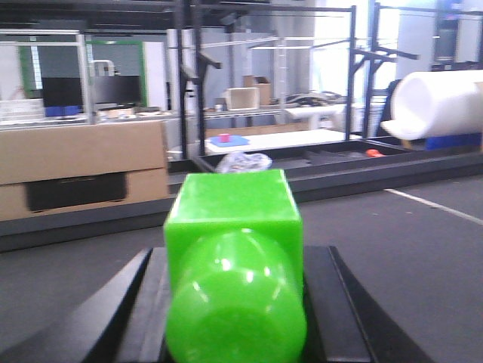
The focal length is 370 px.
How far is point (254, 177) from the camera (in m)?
0.123
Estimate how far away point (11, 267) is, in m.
0.834
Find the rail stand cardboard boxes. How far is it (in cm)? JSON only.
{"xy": [83, 170], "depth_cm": 92.3}
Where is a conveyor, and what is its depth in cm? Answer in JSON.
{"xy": [423, 242], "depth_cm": 87.4}
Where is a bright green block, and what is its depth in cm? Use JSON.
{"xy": [234, 219], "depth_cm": 9.3}
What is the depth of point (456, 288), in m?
0.689
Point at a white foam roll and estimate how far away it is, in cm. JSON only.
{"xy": [438, 102], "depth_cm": 137.8}
